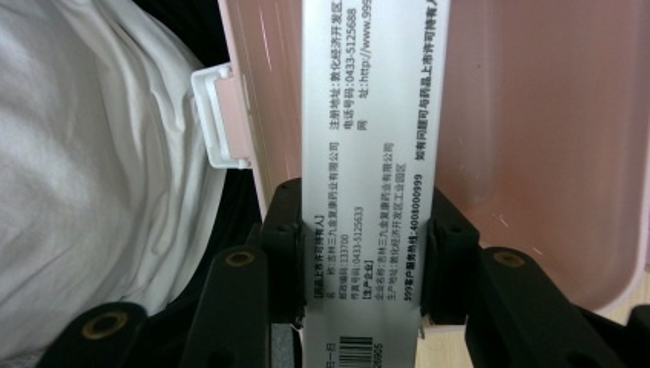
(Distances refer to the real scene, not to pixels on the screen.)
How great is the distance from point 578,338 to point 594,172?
13.6 centimetres

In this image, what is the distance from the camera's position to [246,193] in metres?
0.36

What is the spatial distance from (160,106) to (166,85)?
1.9cm

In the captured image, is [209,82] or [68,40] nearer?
[209,82]

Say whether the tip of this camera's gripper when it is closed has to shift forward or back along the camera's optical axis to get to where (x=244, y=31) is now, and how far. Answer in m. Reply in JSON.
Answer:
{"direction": "forward", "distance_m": 0.022}

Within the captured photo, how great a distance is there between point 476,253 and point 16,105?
0.27 m

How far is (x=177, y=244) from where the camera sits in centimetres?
32.6

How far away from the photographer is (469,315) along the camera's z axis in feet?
0.24

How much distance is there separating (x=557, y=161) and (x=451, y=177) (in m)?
0.09

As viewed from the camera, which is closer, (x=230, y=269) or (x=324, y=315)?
(x=230, y=269)

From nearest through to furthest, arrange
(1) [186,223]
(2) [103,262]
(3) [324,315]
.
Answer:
(3) [324,315], (2) [103,262], (1) [186,223]

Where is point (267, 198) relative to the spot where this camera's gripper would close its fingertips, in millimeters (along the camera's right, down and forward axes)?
(-34, 0, 34)

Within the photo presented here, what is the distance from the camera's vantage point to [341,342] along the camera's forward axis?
8.8cm

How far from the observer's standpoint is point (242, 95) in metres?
0.13

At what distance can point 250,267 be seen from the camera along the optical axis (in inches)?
2.61

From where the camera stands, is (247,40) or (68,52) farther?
(68,52)

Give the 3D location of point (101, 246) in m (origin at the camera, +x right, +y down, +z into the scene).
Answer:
(-0.170, 0.048, 0.253)

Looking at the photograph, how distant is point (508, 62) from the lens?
0.728ft

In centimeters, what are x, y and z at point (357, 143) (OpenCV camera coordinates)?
(0.7, -0.9, 7.4)

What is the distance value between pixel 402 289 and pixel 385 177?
1.15 inches

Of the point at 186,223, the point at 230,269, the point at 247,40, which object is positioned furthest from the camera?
the point at 186,223

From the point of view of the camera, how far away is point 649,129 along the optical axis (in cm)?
12.5

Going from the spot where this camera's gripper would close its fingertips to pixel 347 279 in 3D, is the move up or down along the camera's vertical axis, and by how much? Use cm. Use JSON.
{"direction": "down", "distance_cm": 1.8}

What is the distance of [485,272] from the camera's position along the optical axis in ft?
0.21

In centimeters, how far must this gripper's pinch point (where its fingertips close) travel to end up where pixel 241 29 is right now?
8.0

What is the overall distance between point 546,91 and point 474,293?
6.34 inches

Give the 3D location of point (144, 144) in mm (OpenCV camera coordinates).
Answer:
(-150, -32, 277)
